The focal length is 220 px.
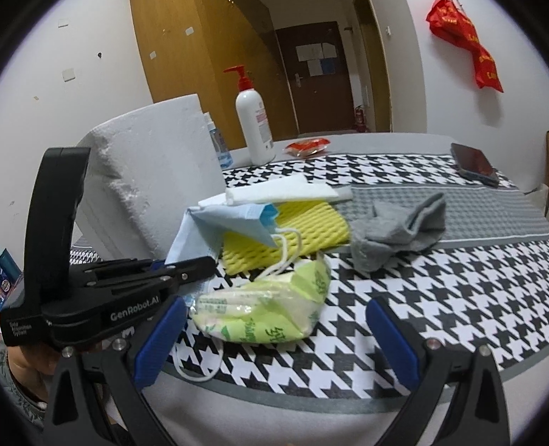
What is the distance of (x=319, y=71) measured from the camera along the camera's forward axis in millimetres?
2928

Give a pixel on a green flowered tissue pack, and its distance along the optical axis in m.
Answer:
[296,295], 0.113 m

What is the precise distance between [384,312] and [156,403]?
156mm

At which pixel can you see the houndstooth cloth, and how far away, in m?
(452, 277), 0.121 m

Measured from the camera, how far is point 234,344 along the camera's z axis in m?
0.13

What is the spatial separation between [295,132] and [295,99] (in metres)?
0.62

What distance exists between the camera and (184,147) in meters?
0.23

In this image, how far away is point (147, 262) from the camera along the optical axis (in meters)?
0.16

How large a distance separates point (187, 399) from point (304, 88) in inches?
155.98

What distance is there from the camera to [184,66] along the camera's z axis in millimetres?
1129

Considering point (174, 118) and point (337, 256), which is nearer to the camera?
point (337, 256)

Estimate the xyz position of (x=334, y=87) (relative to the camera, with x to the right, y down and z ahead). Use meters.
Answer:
(1.001, -2.293, 3.044)

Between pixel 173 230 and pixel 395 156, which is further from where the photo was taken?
pixel 395 156

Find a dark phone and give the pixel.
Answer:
[475, 164]

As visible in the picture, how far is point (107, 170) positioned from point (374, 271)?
9.30 inches

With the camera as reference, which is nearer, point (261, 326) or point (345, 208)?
point (261, 326)

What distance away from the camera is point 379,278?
0.472ft

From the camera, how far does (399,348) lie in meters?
0.07

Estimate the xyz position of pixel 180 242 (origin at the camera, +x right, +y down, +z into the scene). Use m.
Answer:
(-0.077, 0.015, 0.165)

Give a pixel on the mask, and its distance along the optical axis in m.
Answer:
(233, 217), 0.160 m

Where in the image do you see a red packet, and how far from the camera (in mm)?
(307, 146), 367 mm

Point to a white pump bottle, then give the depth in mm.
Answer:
(254, 125), 356 mm

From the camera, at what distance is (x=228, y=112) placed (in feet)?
4.48
